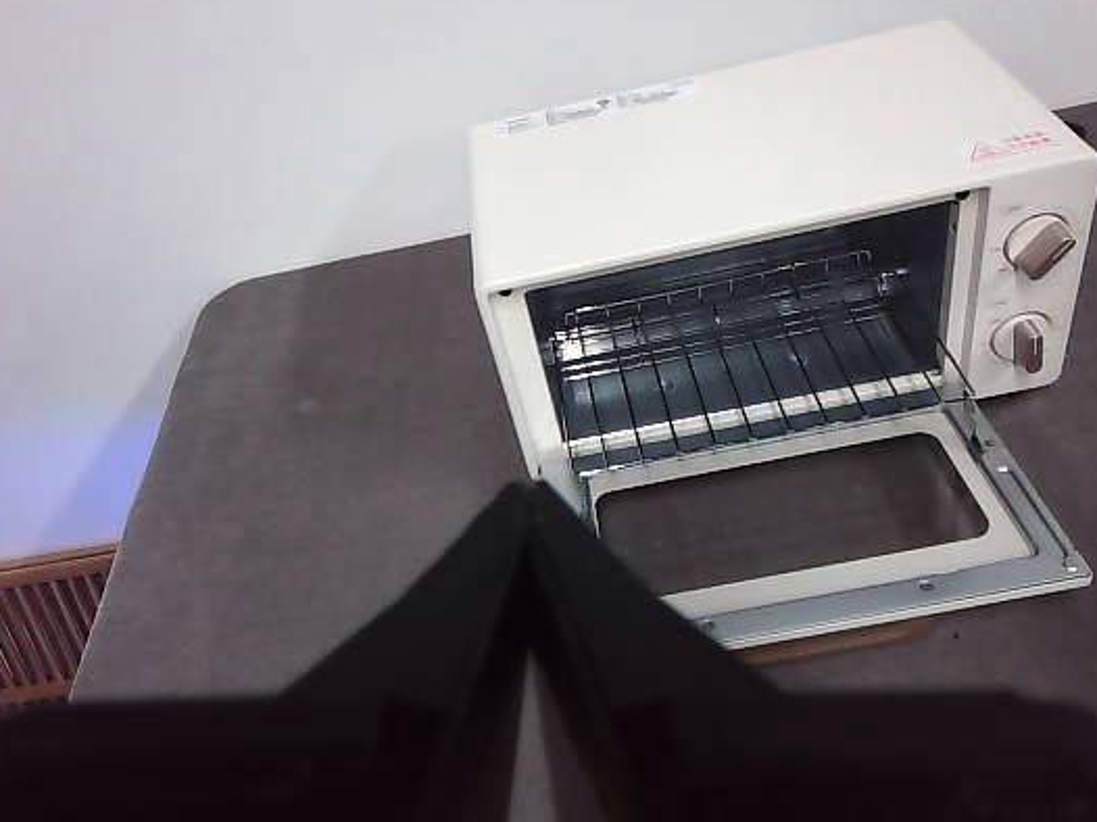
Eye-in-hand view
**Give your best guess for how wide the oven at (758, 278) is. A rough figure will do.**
35 centimeters

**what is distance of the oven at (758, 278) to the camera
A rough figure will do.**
76 centimeters

